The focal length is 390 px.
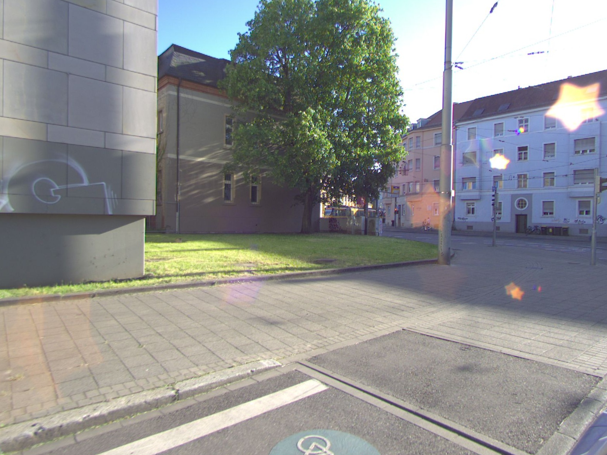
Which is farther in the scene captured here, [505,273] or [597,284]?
[505,273]

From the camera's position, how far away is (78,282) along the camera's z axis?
7.68 meters

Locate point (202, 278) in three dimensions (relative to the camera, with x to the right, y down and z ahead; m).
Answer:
(-2.14, 1.03, 8.23)

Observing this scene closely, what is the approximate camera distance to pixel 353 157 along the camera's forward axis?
26716 millimetres

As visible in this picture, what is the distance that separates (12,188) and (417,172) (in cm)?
5781

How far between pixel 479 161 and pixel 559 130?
9.59 metres

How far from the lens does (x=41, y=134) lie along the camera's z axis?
23.4 feet

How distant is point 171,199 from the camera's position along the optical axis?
25269 millimetres

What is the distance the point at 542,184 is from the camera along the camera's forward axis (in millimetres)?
46632

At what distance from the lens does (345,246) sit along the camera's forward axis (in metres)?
17.1

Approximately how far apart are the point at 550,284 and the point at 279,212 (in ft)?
75.9

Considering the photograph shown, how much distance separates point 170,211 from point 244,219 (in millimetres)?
5583

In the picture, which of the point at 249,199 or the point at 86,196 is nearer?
the point at 86,196

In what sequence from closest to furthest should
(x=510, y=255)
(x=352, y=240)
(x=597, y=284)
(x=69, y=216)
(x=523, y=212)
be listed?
(x=69, y=216)
(x=597, y=284)
(x=510, y=255)
(x=352, y=240)
(x=523, y=212)

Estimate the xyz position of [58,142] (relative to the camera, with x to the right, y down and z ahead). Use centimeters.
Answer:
(-462, -154, 730)

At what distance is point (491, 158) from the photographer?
51.3m

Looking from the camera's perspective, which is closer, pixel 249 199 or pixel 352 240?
pixel 352 240

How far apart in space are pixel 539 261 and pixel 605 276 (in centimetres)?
407

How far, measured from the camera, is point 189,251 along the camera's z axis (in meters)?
12.9

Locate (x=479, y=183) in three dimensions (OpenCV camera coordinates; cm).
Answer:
(2374, -566, 5189)

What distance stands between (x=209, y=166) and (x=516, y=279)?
70.1 ft

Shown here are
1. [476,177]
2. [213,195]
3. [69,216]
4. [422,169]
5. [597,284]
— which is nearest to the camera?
[69,216]

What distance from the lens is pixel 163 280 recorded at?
7.73m
